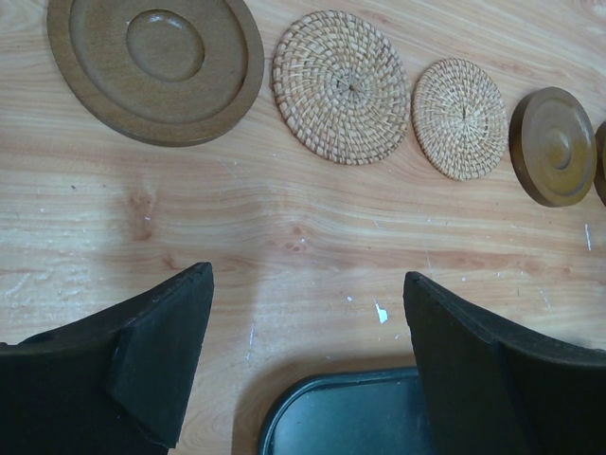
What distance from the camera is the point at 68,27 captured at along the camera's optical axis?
181 millimetres

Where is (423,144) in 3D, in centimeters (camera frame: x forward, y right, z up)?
(27.5, 8.6, 6.4)

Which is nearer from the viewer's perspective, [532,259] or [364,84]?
[364,84]

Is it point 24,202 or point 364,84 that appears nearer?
point 24,202

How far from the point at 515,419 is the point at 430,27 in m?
0.304

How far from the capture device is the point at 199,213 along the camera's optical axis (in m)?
0.211

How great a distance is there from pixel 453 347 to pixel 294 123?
0.175m

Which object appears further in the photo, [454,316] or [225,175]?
[225,175]

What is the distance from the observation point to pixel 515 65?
1.087ft

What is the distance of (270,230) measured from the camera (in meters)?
0.228

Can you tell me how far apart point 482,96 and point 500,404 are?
0.291m

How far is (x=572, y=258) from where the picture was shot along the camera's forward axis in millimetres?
348

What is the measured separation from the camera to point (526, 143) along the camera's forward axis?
315 mm

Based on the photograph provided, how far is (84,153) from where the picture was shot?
189 mm

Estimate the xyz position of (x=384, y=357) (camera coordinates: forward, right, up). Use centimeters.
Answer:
(25.5, 5.3, -8.8)

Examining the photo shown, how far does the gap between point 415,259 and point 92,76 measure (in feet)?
0.751

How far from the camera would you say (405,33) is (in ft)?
0.921

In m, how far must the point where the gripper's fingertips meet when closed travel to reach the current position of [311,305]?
0.091

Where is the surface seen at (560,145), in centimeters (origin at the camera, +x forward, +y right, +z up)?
(33.8, 23.2, 7.9)

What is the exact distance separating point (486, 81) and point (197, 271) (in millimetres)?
289

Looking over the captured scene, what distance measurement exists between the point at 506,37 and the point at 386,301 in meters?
0.264

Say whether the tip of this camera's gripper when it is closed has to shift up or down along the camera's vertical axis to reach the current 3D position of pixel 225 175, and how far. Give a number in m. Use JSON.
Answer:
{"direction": "up", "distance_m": 0.051}

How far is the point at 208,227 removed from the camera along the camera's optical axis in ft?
0.697

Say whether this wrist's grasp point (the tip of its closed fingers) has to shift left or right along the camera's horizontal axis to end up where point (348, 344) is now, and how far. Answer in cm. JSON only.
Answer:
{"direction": "right", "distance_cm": 2.7}

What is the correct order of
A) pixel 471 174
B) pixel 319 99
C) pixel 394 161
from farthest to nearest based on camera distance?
pixel 471 174, pixel 394 161, pixel 319 99

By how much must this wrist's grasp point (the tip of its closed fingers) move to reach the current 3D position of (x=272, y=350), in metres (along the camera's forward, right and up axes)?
(0.074, -0.021, -0.054)

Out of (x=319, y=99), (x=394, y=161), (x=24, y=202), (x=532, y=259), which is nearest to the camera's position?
(x=24, y=202)
